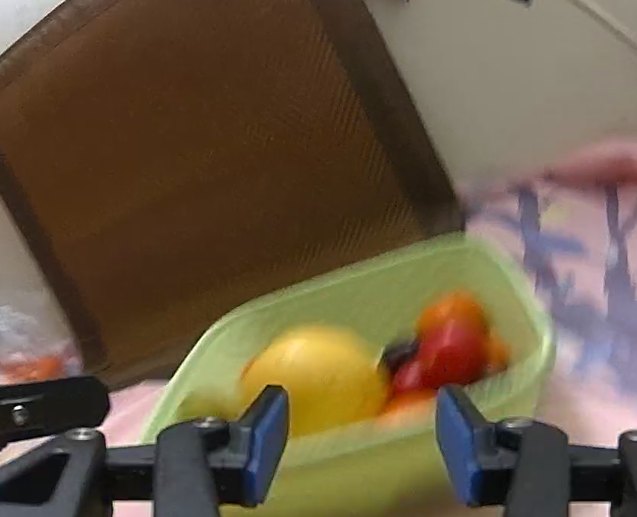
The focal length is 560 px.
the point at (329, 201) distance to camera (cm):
45.9
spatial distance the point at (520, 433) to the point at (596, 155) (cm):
38.4
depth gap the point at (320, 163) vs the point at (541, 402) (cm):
21.5
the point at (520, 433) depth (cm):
9.3
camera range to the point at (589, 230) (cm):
38.5
